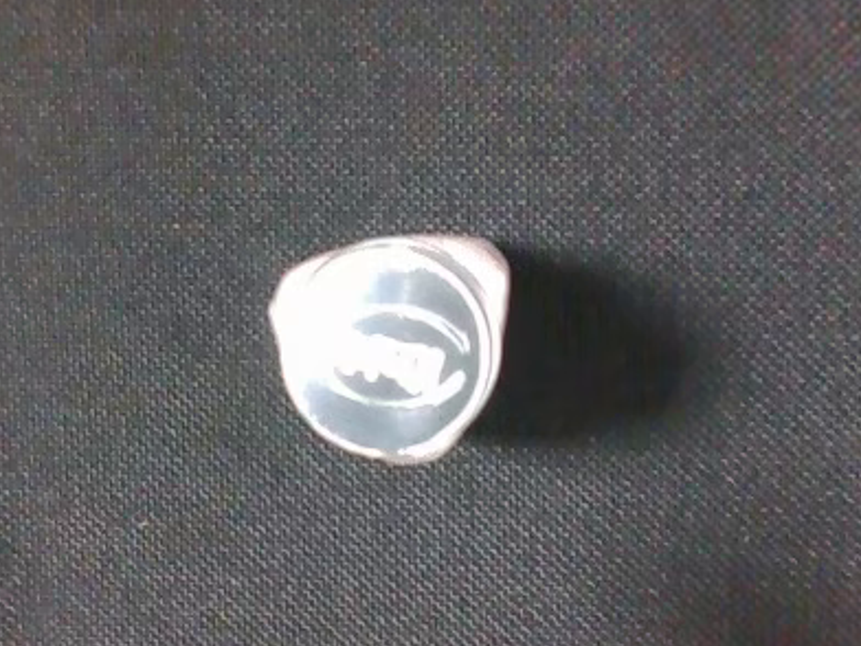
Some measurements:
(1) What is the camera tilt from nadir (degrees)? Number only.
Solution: 3
